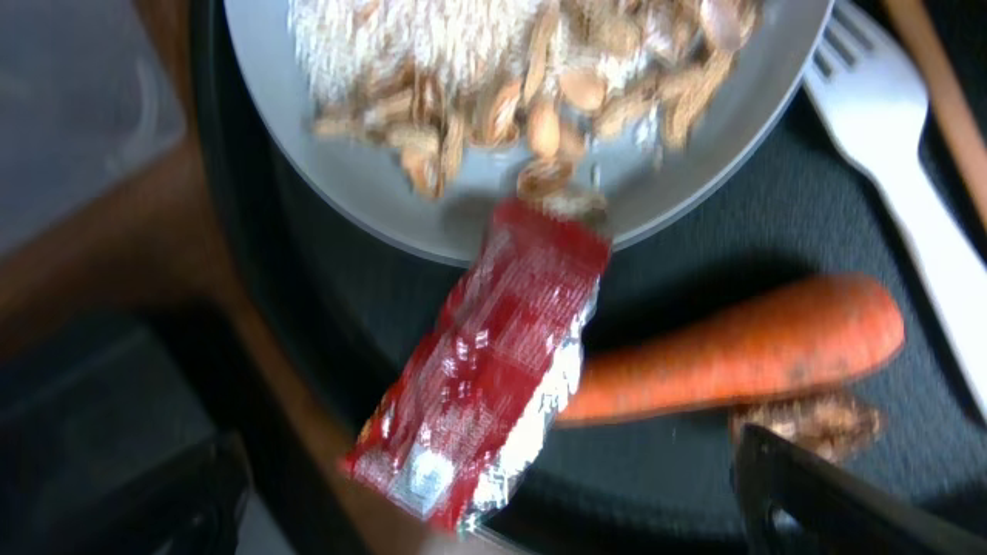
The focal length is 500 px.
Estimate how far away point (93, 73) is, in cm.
20.5
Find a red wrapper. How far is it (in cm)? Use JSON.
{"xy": [512, 349], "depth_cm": 14.4}
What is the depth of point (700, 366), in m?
0.159
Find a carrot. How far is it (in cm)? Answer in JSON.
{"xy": [807, 338], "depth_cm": 14.8}
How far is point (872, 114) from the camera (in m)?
0.149
